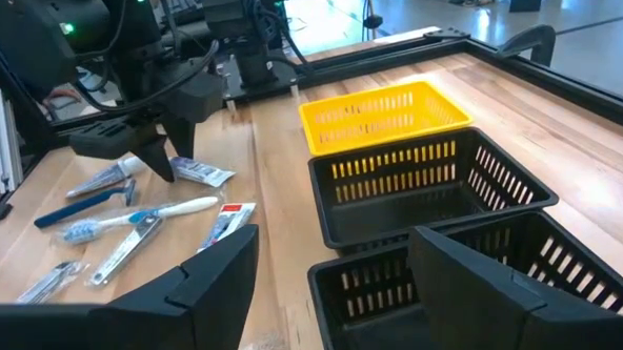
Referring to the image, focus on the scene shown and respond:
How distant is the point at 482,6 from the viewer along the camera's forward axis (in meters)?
3.64

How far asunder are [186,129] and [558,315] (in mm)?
405

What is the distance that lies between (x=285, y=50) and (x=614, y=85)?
7.662ft

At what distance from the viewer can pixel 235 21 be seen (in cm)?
49.1

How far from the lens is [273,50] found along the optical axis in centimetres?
57.5

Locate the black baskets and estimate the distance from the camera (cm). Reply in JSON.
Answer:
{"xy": [426, 187], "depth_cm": 32.5}

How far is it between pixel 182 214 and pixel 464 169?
28.3cm

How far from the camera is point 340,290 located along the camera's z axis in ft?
0.71

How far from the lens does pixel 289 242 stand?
30.2 centimetres

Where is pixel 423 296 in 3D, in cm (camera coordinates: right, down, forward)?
(3.1, 3.4, 9.6)

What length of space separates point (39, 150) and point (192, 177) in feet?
1.05

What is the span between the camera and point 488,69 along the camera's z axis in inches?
20.68

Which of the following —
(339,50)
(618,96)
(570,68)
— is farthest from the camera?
(570,68)

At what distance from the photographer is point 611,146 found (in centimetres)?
33.7

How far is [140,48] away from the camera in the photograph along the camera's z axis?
1.051 ft

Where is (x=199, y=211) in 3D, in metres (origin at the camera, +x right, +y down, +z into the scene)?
(-0.117, 0.039, 0.357)

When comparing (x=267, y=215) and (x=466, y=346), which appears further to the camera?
(x=267, y=215)

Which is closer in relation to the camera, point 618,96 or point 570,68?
point 618,96
